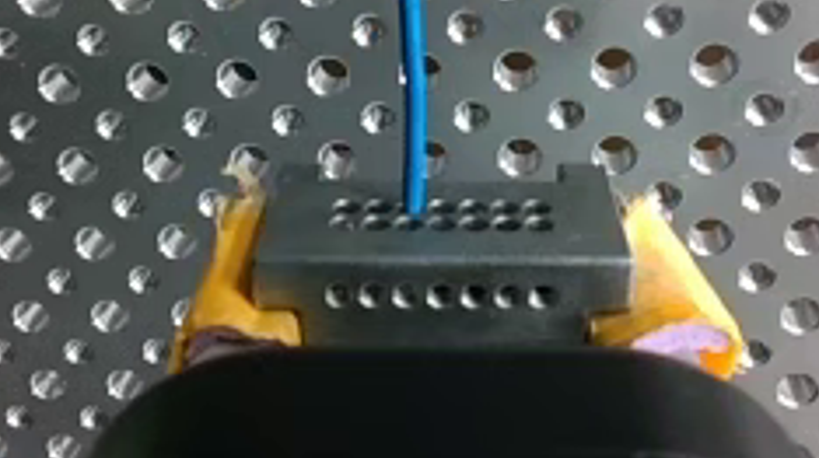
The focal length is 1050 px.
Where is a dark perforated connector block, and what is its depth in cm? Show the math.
Location: (495, 270)
Edges: (256, 258), (627, 254)
Size in pixels = √((627 - 256)² + (258 - 254)²) = 371 px
Real size ≈ 4.0 cm
Distance = focal length × real size / size in pixels = 1050 × 4.0 / 371 = 11.3 cm
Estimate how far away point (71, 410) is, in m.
0.27
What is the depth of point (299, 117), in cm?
23.1
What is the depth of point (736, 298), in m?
0.23
